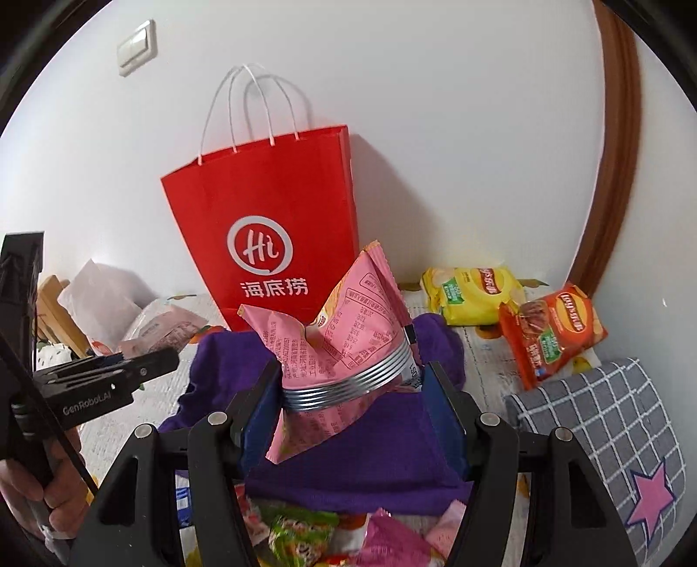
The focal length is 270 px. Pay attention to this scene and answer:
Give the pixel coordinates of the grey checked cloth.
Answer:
(610,409)

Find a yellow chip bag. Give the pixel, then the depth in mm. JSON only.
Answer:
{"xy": [474, 292], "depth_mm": 372}

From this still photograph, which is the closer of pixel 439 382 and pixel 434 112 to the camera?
pixel 439 382

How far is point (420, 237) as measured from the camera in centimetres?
42.6

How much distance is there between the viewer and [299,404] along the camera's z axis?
10.1 cm

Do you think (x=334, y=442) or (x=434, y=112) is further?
(x=434, y=112)

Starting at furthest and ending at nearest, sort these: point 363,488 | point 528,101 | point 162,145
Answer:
point 162,145 > point 528,101 > point 363,488

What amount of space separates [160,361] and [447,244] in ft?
1.416

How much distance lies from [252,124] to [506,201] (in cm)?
41.0

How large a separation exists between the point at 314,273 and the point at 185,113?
327mm

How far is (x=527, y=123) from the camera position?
280 millimetres

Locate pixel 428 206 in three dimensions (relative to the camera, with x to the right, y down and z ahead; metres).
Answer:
(0.115, -0.141, 0.391)

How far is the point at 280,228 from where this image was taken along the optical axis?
29.2 cm

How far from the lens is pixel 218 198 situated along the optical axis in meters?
0.264

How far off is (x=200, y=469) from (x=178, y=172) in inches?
12.37

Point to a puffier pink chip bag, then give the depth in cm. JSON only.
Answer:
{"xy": [344, 344], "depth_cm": 11.3}

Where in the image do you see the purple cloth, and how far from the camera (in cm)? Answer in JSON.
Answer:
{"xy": [383, 453], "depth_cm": 24.9}

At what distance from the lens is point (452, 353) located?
1.015 ft

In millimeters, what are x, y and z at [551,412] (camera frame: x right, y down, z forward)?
(226, 132, 225)

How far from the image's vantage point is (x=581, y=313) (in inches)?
11.56

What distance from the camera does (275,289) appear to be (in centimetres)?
35.2
